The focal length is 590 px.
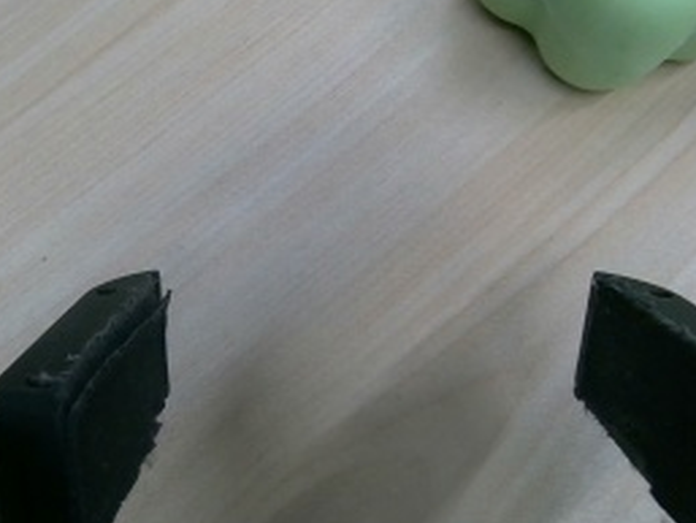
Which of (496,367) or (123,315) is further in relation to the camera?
(496,367)

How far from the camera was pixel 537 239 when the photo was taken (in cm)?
13.4

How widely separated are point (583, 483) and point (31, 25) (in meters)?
0.167

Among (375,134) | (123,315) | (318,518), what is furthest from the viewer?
(375,134)

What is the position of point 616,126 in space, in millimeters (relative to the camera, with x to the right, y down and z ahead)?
(63, -32, 142)

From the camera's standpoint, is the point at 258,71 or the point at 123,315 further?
the point at 258,71

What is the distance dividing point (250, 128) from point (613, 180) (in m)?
0.085

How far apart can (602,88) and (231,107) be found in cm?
8.5

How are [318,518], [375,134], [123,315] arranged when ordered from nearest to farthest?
[123,315]
[318,518]
[375,134]

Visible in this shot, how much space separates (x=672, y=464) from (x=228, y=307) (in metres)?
0.086

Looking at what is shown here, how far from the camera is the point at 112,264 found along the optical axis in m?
0.129

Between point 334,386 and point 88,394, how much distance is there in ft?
0.214

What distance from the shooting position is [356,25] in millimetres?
147

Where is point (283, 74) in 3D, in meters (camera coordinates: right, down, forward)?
(-0.016, -0.045, 0.143)

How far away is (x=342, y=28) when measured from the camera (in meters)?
0.146

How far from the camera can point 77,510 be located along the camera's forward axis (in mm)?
64

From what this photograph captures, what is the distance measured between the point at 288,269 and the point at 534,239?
2.19 inches

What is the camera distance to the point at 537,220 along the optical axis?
0.135 meters

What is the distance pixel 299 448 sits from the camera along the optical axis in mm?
121

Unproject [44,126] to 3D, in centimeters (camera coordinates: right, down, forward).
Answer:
(-7.2, -3.2, 13.7)

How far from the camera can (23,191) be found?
13.3cm

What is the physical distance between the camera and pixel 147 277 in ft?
0.285

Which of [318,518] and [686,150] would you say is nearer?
[318,518]
